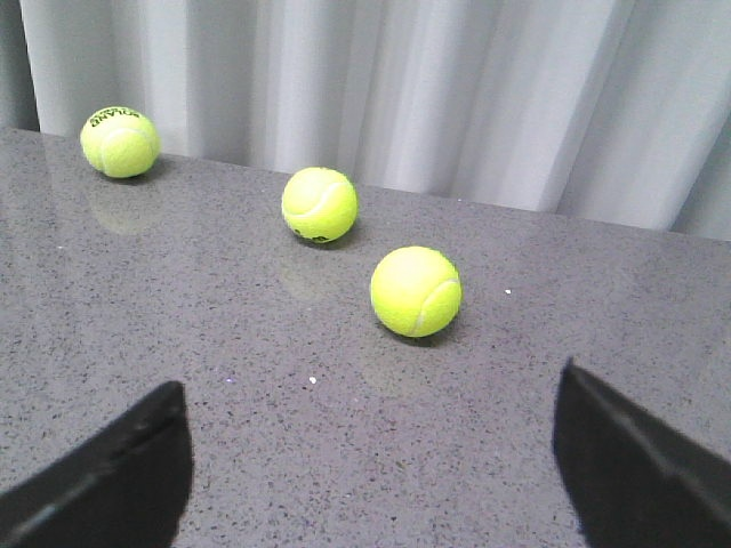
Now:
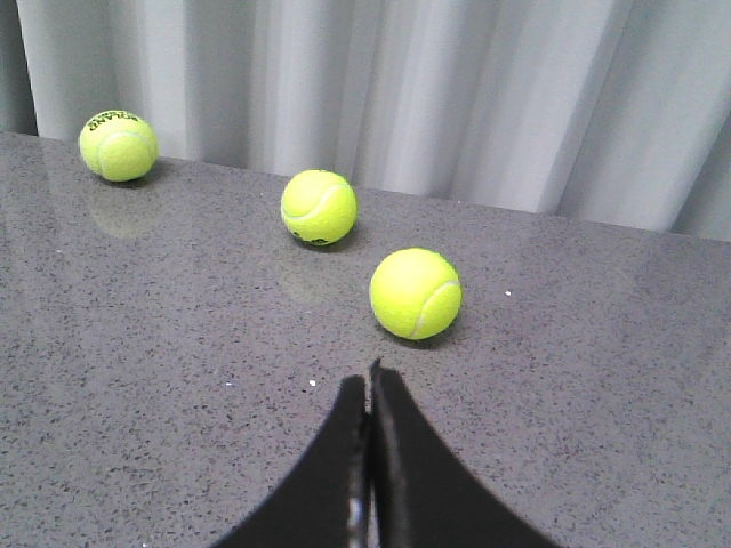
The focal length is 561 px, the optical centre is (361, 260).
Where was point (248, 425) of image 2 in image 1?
[248, 421]
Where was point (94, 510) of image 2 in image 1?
hidden
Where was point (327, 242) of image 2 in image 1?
[328, 240]
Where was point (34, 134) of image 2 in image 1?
[36, 130]
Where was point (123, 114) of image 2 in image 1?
[125, 111]
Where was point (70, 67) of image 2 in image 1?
[71, 64]
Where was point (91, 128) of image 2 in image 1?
[93, 124]
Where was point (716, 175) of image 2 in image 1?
[716, 175]
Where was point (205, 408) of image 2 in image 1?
[205, 404]
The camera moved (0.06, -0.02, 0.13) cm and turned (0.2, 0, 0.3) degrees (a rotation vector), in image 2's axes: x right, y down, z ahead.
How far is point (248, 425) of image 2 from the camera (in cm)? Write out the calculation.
Match in image 1: (248, 421)
Lens distortion: small
With the camera's turn undone = (248, 421) rotated by (-0.2, 0, -0.3) degrees = (249, 424)
Shift in x = 249 - 248 = 1 px, too small to triangulate
Depth by eye ~ 33.4 cm
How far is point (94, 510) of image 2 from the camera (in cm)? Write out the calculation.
Match in image 1: hidden, so can't triangulate
Depth by eye ~ 27.9 cm
